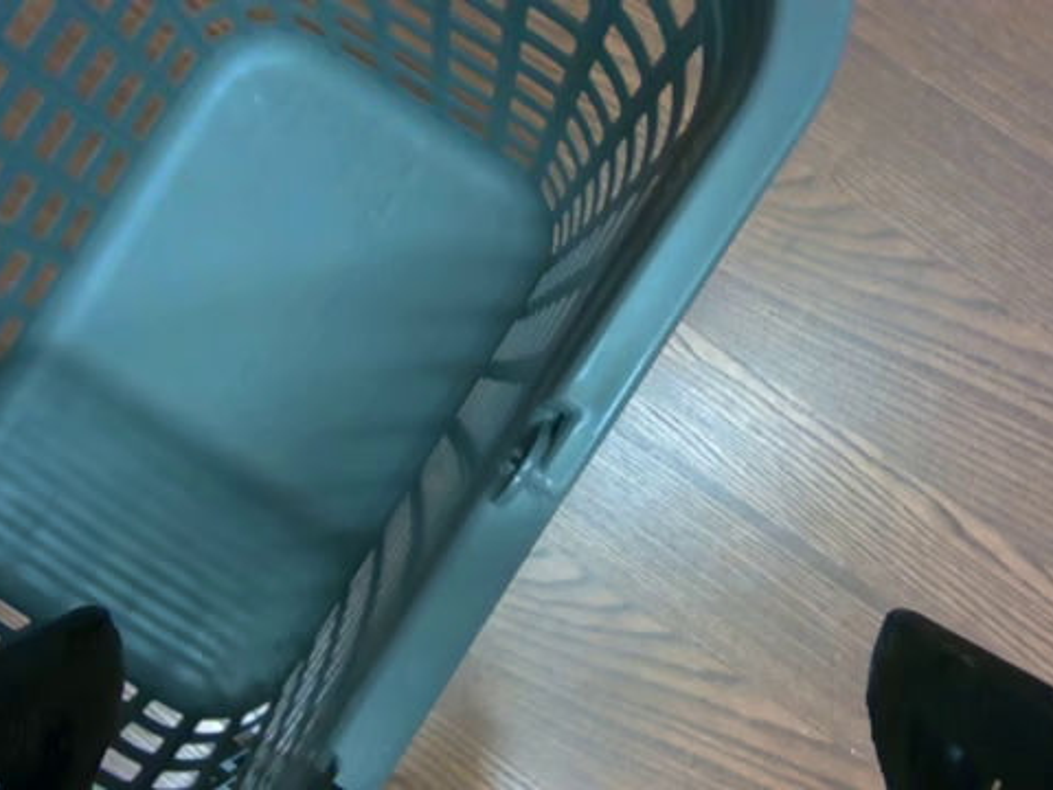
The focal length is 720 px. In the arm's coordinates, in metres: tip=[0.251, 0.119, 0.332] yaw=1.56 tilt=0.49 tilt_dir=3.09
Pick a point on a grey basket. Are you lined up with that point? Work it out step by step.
Grey basket: pixel (246, 264)
Going straight down, the gripper lands at: (474, 553)
Offset right in the image: about -0.133 m
Offset up in the image: about 0.121 m
Image right, in the arm's axes = (cos(yaw), sin(yaw)) = (cos(1.56), sin(1.56)) = (0.011, 1.000)
Image up, in the arm's axes = (-sin(yaw), cos(yaw)) = (-1.000, 0.011)
Move = offset right * image right + offset up * image up = -0.133 * (0.011, 1.000) + 0.121 * (-1.000, 0.011) = (-0.122, -0.132) m
New position = tip + move = (0.251, 0.119) + (-0.122, -0.132) = (0.129, -0.013) m
Distance to move = sqrt((-0.122)^2 + (-0.132)^2) = 0.180 m
Lined up (within 0.02 m)? 0.180 >= 0.02, so no
